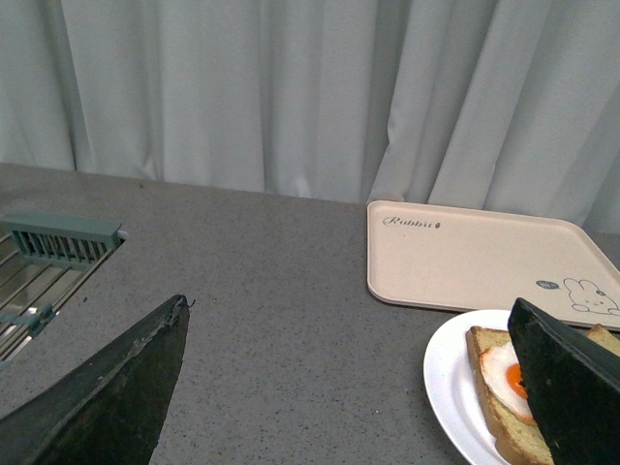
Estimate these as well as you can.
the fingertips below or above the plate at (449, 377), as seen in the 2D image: above
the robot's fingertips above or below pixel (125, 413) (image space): above
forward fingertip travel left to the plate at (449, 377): 18 centimeters
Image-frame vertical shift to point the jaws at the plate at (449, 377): down
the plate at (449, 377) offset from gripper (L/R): right: 13 centimeters
